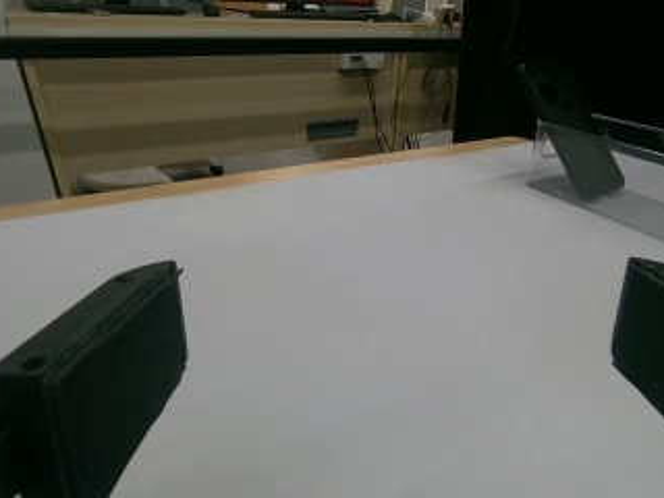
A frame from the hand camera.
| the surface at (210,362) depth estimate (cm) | 25.1 |
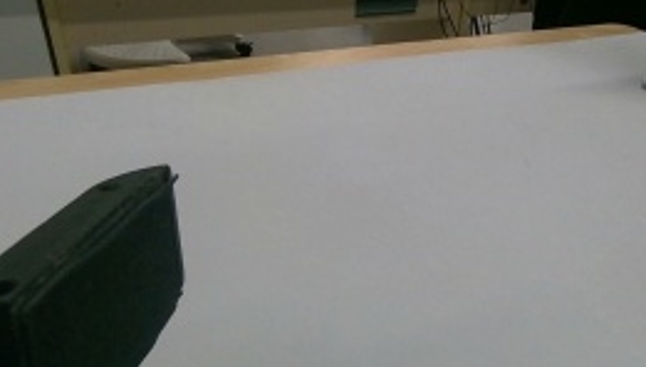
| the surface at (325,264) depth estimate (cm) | 25.1 |
